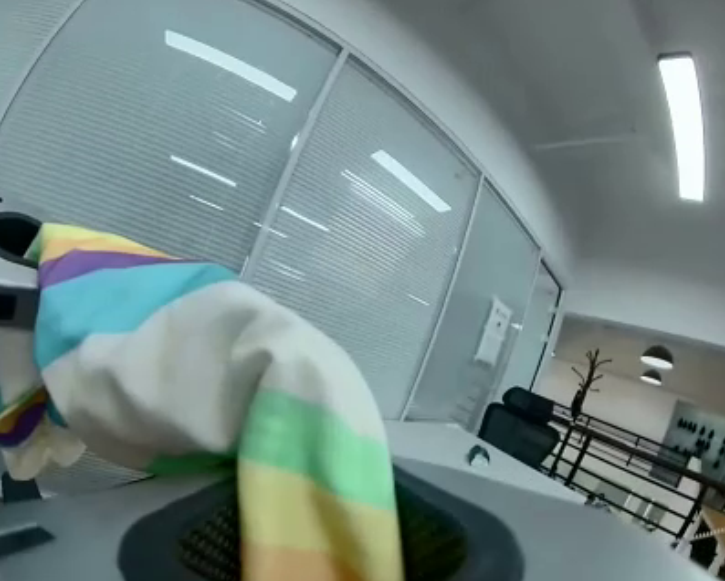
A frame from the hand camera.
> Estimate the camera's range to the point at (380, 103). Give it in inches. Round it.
I'd estimate 46 inches.
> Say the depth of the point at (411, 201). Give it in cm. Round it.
134 centimetres, roughly.
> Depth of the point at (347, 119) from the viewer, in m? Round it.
1.10 metres, roughly.
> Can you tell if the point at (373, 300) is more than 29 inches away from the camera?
Yes.
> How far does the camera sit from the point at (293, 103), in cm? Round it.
That's 95 centimetres.
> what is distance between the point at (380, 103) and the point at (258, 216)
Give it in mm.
Roughly 804 millimetres in a straight line.
